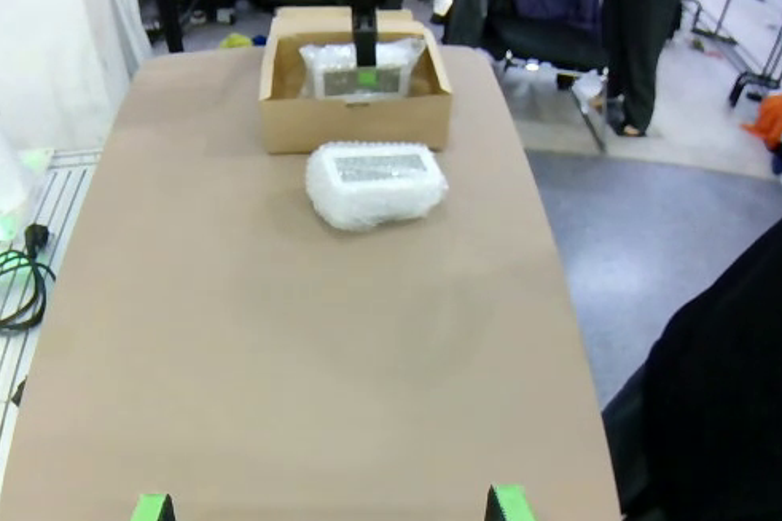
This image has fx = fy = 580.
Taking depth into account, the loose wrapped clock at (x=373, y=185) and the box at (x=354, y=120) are 5.4 inches apart.
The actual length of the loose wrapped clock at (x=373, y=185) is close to 6.3 inches.
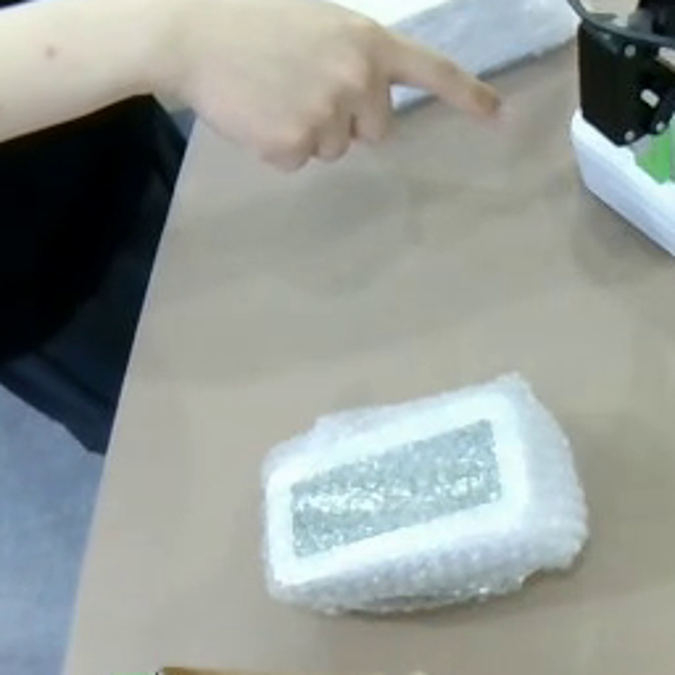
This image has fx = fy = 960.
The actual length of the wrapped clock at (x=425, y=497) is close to 6.0 inches.
